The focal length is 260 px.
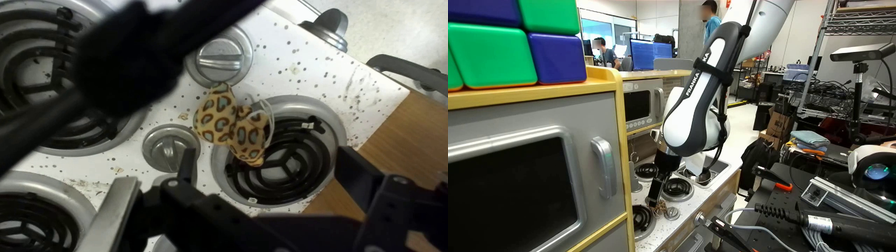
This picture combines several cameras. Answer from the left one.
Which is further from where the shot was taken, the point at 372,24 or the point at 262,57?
the point at 372,24

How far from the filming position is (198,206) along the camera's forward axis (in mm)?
100

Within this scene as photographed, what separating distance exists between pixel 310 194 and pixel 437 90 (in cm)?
17.2

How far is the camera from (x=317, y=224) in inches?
3.71

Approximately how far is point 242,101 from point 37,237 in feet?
0.79

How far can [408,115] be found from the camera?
0.24 metres

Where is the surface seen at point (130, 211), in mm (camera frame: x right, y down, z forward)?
(-34, 31, 94)

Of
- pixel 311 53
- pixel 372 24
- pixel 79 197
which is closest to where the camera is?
pixel 311 53

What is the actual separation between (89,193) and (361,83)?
0.28 meters

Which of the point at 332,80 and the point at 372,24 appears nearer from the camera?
the point at 332,80

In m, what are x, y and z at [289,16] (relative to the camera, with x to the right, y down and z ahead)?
(0.085, -0.142, 0.334)

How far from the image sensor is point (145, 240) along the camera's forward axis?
0.09 m

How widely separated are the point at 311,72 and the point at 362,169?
0.373 ft

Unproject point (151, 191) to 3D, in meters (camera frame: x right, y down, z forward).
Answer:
(-0.032, 0.029, 0.114)

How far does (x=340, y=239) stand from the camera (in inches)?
3.40

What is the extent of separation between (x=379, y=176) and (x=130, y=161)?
0.664 ft

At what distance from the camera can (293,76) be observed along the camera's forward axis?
22.0 cm

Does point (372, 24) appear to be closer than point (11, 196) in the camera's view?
No

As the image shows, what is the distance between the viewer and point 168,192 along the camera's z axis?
0.11 meters

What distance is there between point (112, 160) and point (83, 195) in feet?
0.17

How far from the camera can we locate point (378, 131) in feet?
0.85

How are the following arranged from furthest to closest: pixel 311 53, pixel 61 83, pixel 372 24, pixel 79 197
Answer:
pixel 372 24, pixel 79 197, pixel 311 53, pixel 61 83

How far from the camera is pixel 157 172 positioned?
0.26m
